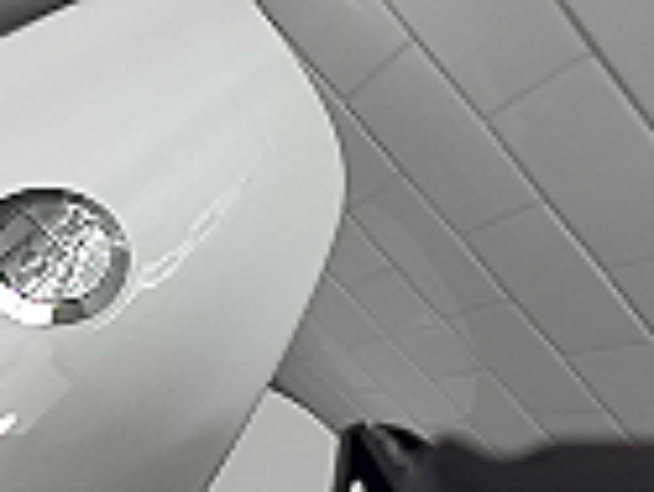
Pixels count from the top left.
In this photo, of pixel (625, 138) and pixel (285, 437), the one closer to the camera is pixel (625, 138).
From the lens, pixel (572, 91) is about 331 millimeters away.
Seen from the camera, pixel (347, 274) lies at a depth of 531 millimeters.
